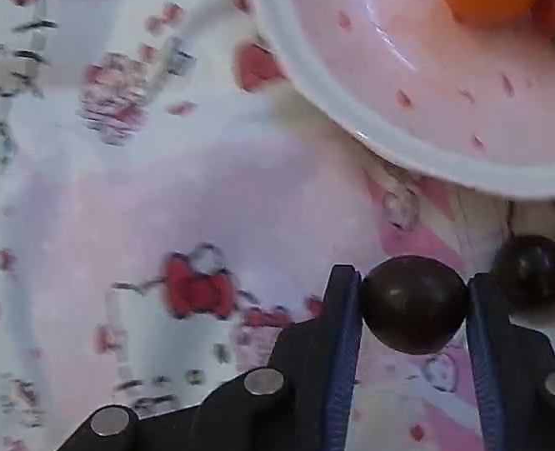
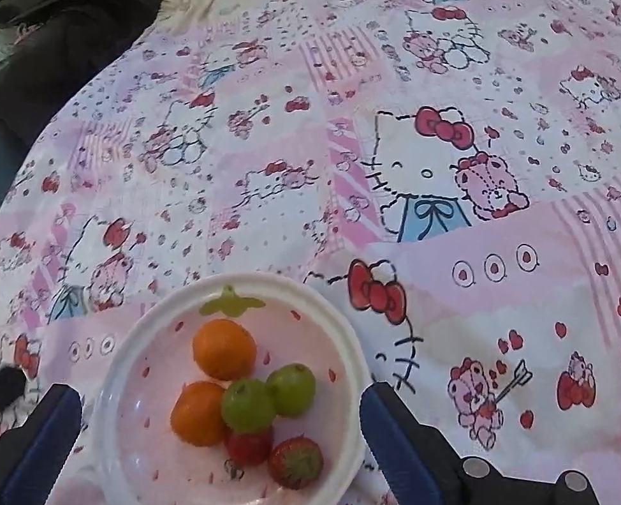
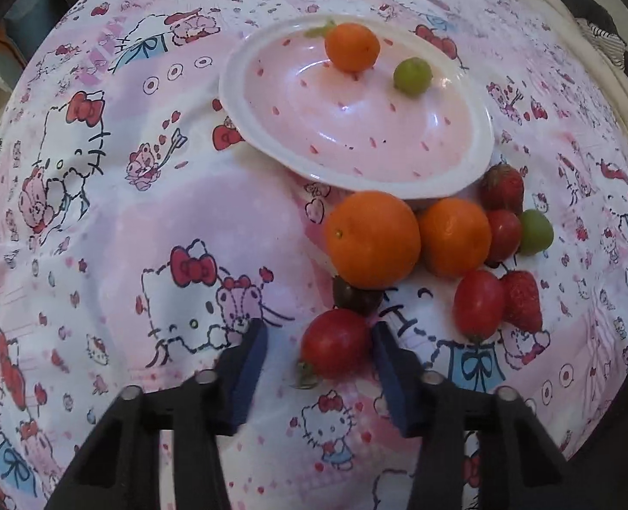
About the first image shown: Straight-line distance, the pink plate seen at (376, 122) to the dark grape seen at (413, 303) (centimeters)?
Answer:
~7 centimeters.
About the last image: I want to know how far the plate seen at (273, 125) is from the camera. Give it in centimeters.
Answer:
~15 centimeters.
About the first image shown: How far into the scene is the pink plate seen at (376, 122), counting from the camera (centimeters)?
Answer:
~16 centimeters.
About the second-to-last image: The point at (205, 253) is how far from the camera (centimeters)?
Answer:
~31 centimeters.
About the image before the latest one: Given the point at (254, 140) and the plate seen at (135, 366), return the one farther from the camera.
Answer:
The point at (254, 140).
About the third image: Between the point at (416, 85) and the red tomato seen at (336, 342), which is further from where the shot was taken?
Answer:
The point at (416, 85).
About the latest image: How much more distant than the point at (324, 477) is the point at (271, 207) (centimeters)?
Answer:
~5 centimeters.
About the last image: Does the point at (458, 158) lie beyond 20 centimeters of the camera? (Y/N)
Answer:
N.
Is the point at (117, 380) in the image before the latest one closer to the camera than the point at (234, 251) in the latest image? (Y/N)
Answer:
N.
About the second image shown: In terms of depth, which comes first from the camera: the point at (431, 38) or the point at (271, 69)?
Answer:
The point at (431, 38).
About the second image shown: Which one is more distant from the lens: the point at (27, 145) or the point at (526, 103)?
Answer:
The point at (27, 145).
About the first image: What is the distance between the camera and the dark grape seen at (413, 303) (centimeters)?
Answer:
~11 centimeters.
